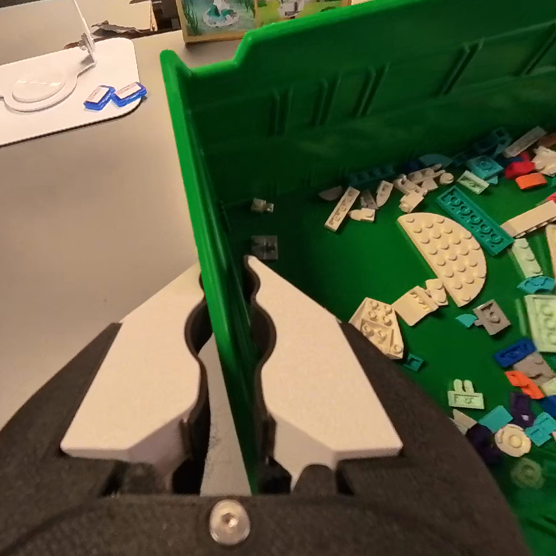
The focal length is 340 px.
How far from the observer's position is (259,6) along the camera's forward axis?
0.389 metres

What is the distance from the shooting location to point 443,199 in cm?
23.7

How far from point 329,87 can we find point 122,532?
18.4 centimetres

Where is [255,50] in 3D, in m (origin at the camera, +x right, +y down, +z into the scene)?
(-0.011, -0.092, 0.141)

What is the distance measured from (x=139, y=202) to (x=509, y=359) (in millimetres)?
280

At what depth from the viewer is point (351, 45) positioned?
15.5 centimetres

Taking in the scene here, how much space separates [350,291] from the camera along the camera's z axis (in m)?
0.212

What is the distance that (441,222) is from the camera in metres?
0.228

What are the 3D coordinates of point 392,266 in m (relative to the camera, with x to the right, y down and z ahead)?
(0.067, -0.007, 0.220)

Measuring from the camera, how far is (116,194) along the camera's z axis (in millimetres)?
287

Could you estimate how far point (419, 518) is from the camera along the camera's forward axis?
57mm

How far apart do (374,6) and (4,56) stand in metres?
0.517

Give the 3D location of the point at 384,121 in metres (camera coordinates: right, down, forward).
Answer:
(0.057, -0.088, 0.205)

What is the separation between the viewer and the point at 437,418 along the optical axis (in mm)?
74

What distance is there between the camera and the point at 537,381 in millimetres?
198

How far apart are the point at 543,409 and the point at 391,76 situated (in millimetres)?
187
